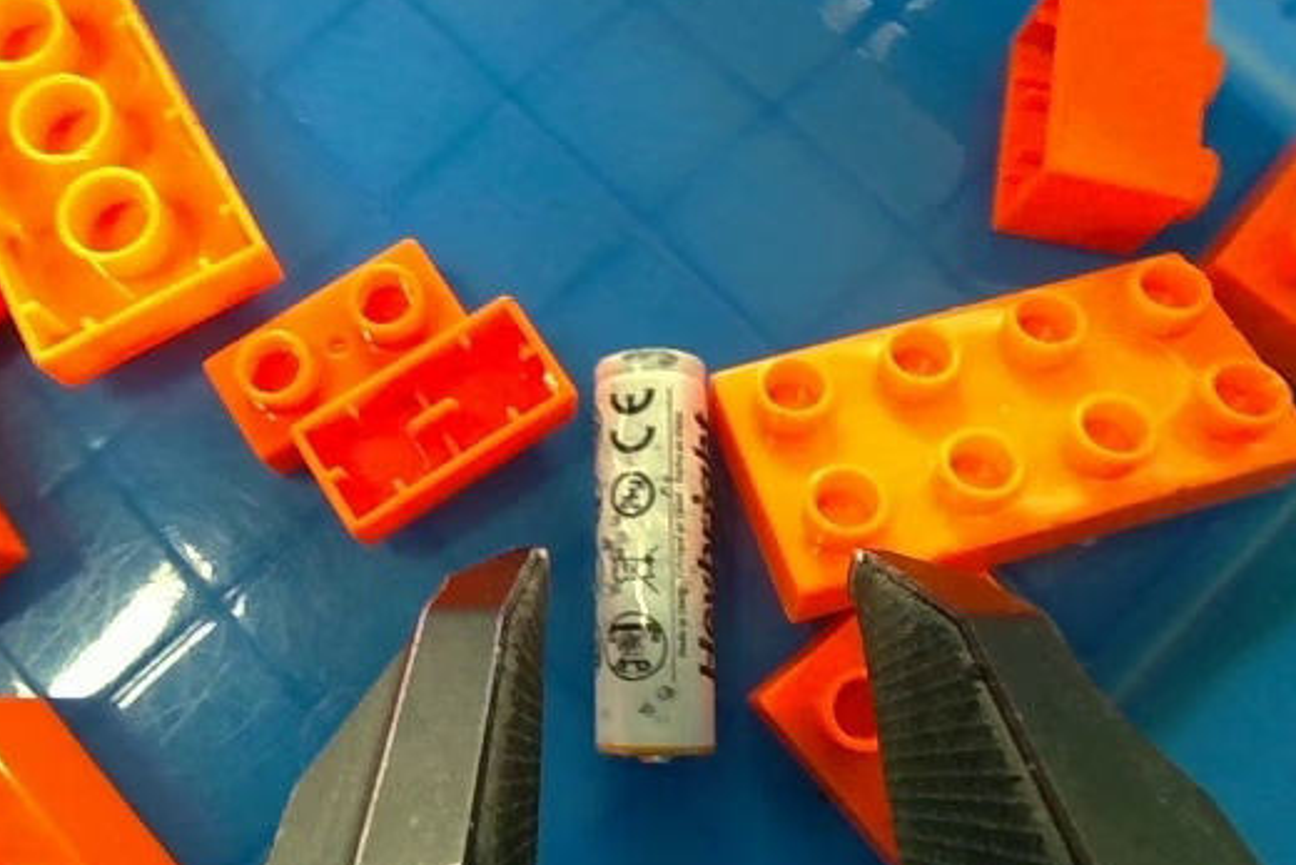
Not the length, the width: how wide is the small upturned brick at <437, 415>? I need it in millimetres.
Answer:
about 17 mm
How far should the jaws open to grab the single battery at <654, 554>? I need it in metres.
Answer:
about 0.013 m
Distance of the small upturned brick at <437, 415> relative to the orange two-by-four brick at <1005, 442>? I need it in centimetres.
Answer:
about 6.6 cm
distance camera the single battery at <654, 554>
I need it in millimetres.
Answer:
about 113 mm
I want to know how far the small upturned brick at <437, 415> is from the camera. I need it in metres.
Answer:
about 0.120 m
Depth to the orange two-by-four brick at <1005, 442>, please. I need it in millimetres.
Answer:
about 110 mm
